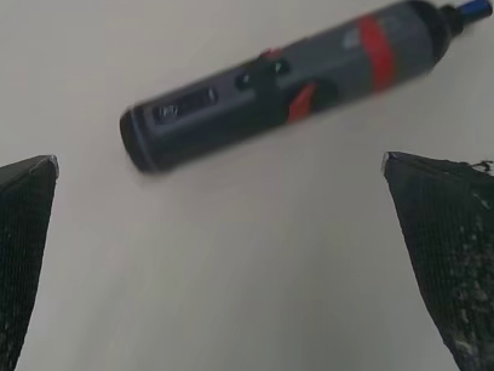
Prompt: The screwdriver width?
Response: 0.033 m

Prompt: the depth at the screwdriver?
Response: 0.202 m

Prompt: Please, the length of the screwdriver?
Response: 0.171 m

